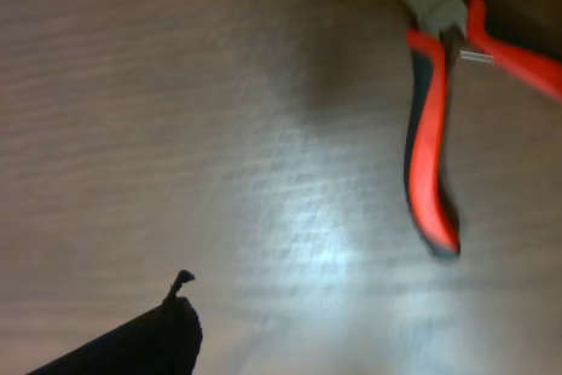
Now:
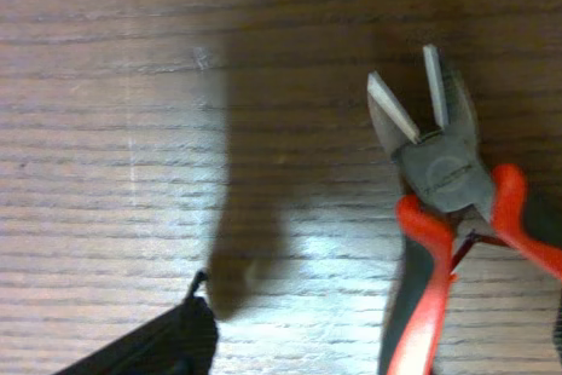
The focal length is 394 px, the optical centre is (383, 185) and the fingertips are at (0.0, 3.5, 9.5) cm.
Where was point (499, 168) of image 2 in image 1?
out of view
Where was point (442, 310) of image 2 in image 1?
[444, 106]
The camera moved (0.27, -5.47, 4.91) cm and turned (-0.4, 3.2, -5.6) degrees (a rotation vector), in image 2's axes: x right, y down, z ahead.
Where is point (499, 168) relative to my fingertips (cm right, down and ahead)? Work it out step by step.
In image 1: out of view, so can't triangulate
Depth ≈ 7.8 cm
Right of the camera = (x - centre x) * depth / focal length = (499 - 383) * 7.8 / 394 = 2.3 cm
Down from the camera = (y - centre y) * depth / focal length = (168 - 185) * 7.8 / 394 = -0.3 cm
Offset = (right, down, depth) - fingertips = (2.3, -0.3, 7.8) - (0.0, 3.5, 9.5) = (2.3, -3.8, -1.7) cm
Between the fingers? no
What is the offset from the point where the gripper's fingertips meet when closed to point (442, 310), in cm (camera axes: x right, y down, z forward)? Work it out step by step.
In image 1: (444, 106)
Lens distortion: small
Without the rotation = (444, 106) rotated by (0.4, -3.2, 5.6) degrees = (429, 109)
Disparity in y = 109 - 310 = -201 px
Pixels from centre = 109 - 185 = -76 px
Depth = (focal length * move down - pixels from centre * move ahead) / disparity = (394 * (-5.47) - (-76) * 4.91) / (-201) = (-2155.18 - (-373.16)) / (-201) = -1782.02 / (-201) = 8.9 cm
Right of the camera = (x - centre x) * depth / focal length = (442 - 383) * 8.9 / 394 = 1.3 cm
Down from the camera = (y - centre y) * depth / focal length = (310 - 185) * 8.9 / 394 = 2.8 cm
Offset = (right, down, depth) - fingertips = (1.3, 2.8, 8.9) - (0.0, 3.5, 9.5) = (1.3, -0.7, -0.6) cm
Between the fingers? yes
